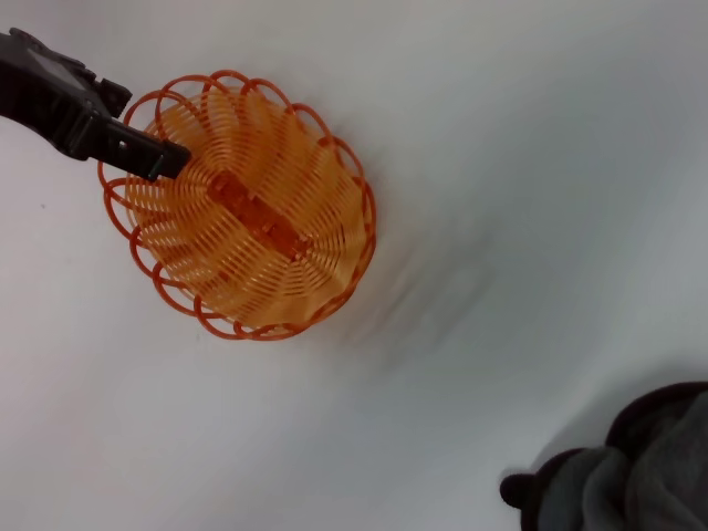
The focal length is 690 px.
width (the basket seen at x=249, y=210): 4.8 inches
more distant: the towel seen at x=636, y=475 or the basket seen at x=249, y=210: The basket
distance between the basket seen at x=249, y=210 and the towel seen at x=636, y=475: 8.1 inches
